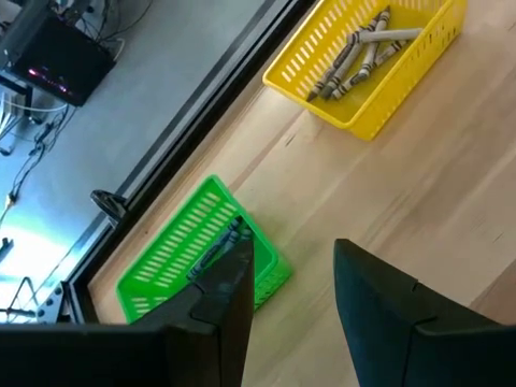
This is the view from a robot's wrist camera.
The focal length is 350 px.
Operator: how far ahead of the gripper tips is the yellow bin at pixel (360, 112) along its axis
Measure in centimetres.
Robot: That'd be 16.6 centimetres.
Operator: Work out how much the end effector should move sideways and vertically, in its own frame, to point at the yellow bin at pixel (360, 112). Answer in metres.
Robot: You'd move 0.059 metres right and 0.026 metres up.
